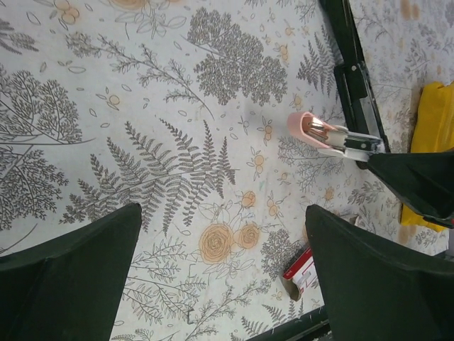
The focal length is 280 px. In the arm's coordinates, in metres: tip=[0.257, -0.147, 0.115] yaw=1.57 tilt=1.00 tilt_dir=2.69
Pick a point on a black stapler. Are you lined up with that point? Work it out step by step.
Black stapler: pixel (360, 108)
Going straight down, the gripper lands at: (153, 194)
Gap right in the picture ≈ 0.284 m
Gap up in the picture ≈ 0.106 m
Picture right, in the arm's axes = (cos(yaw), sin(yaw)) = (cos(1.57), sin(1.57)) = (0.001, 1.000)
Picture up, in the arm's axes = (-sin(yaw), cos(yaw)) = (-1.000, 0.001)
Move = gap right × picture right + gap up × picture up = 0.284 × (0.001, 1.000) + 0.106 × (-1.000, 0.001) = (-0.106, 0.284) m
New position = tip + move = (0.257, -0.147) + (-0.106, 0.284) = (0.151, 0.137) m
Length of the move = √((-0.106)² + 0.284²) = 0.303 m
Lined up (within 0.02 m)? 0.303 ≥ 0.02, so no
